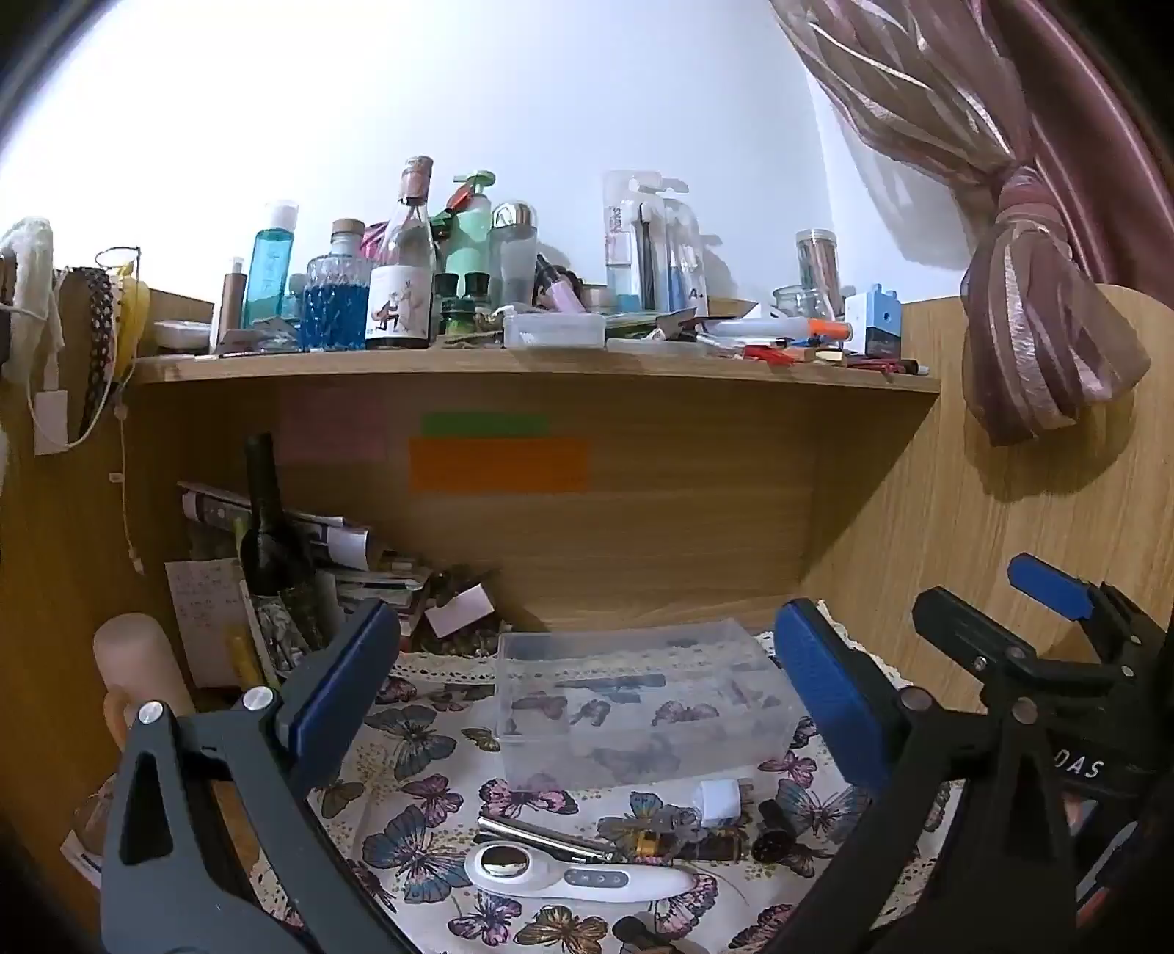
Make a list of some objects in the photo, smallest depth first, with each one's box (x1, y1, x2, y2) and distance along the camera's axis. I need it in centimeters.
1. clear plastic box: [503, 313, 606, 349], 26.6 cm
2. blue glass bottle: [299, 219, 373, 351], 28.6 cm
3. clear bottle with label: [365, 156, 436, 349], 29.2 cm
4. dark wine bottle: [240, 433, 325, 649], 31.1 cm
5. white plastic cap: [265, 200, 299, 233], 31.6 cm
6. blue glass bottle: [241, 201, 299, 328], 32.3 cm
7. teal plastic bottle: [445, 170, 496, 296], 38.7 cm
8. clear plastic box: [495, 620, 804, 790], 41.7 cm

